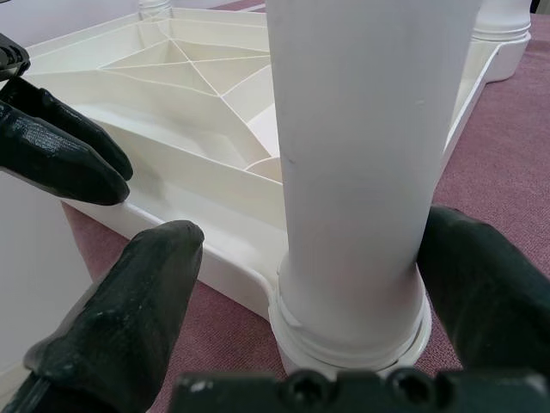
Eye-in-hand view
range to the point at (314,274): 87 millimetres
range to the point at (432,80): 62 millimetres
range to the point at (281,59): 66 millimetres
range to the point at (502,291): 63 millimetres
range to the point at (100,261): 196 millimetres
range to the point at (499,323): 63 millimetres
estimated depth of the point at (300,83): 65 millimetres
